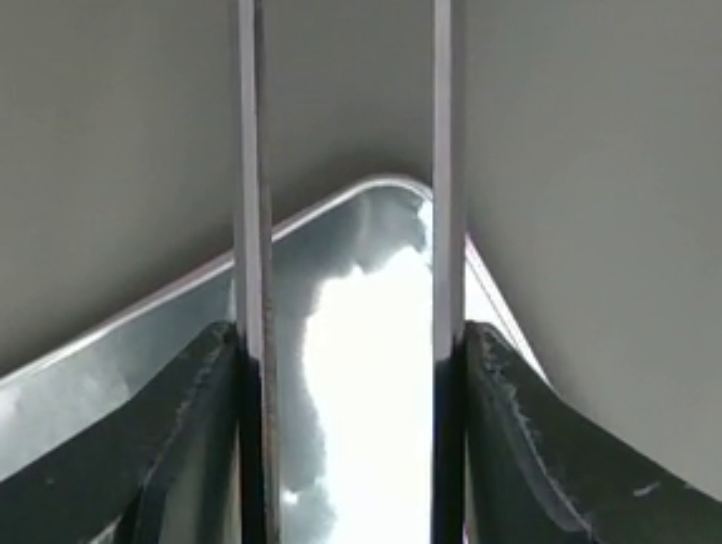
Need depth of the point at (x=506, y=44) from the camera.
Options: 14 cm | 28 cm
28 cm
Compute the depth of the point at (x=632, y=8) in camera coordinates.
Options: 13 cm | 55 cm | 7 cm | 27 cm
27 cm
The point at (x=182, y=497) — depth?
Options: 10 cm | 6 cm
10 cm
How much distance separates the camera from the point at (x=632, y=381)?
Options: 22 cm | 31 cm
31 cm
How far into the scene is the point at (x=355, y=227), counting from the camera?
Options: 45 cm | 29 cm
29 cm
